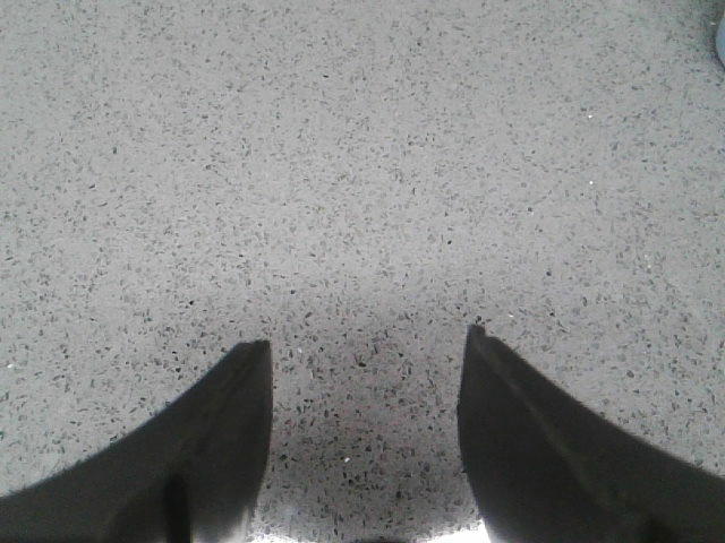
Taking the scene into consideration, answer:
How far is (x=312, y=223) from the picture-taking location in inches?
10.63

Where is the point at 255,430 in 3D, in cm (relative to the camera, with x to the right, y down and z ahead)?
(-2.0, 3.5, 10.5)

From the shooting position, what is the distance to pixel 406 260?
0.863ft

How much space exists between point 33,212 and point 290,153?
0.418ft

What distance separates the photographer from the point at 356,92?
29.6 centimetres

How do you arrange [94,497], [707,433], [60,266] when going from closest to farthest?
[94,497], [707,433], [60,266]

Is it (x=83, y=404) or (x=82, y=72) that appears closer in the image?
(x=83, y=404)

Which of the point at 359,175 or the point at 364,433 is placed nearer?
the point at 364,433

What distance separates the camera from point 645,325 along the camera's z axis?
0.252 metres

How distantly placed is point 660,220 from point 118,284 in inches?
10.21

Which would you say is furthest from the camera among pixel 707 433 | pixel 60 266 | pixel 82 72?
pixel 82 72

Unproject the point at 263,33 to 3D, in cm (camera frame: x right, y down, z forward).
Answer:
(-5.6, -11.9, 31.0)

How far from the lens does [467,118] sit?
291 mm

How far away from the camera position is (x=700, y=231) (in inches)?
10.55

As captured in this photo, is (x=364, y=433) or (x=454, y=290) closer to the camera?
(x=364, y=433)

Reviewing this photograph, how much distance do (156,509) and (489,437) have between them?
0.059 meters

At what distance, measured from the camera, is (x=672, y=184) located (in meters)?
0.277

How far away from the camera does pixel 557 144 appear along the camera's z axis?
0.936 feet

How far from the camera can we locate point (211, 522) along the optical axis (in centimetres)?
8.2

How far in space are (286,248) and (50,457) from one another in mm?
132

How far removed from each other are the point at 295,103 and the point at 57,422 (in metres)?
0.186

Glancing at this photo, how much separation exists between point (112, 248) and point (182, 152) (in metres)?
0.059

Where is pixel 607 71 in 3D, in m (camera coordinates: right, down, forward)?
(0.131, -0.094, 0.301)
